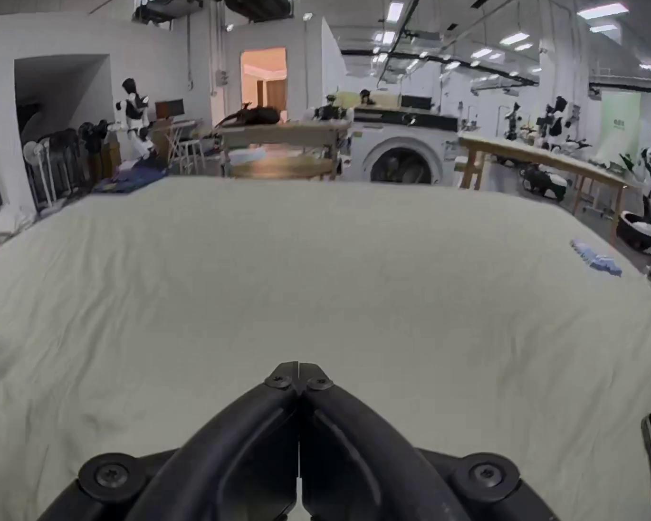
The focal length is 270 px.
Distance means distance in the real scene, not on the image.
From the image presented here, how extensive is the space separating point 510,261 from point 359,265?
326 millimetres

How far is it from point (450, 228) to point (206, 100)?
20.544 feet

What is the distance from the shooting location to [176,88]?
450.8 centimetres

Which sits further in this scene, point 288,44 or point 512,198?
point 288,44

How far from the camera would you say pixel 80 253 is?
0.434 metres

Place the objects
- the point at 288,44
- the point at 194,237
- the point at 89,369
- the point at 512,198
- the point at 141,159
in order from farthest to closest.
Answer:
1. the point at 288,44
2. the point at 141,159
3. the point at 512,198
4. the point at 194,237
5. the point at 89,369

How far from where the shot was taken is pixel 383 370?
27.0cm

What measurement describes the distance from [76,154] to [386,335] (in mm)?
5412

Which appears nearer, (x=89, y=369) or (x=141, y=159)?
(x=89, y=369)

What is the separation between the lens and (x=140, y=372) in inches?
9.13

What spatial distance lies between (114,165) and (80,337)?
5.044 meters

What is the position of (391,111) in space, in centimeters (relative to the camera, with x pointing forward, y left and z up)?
(123.8, -35.9, 75.9)

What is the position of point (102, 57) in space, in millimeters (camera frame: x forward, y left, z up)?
(2667, 3822, 3560)

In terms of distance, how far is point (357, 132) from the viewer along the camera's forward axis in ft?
4.316

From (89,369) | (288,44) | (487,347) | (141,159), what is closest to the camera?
(89,369)

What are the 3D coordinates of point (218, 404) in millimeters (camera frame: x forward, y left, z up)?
(220, 98, -139)

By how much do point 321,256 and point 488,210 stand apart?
612 millimetres

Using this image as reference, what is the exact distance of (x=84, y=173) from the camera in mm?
3348

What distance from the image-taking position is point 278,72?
17.261 ft

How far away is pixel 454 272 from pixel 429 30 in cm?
859.1

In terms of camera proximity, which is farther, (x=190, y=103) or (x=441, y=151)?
(x=190, y=103)

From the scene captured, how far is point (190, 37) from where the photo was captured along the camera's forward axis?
410.9cm

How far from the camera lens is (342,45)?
617.3cm
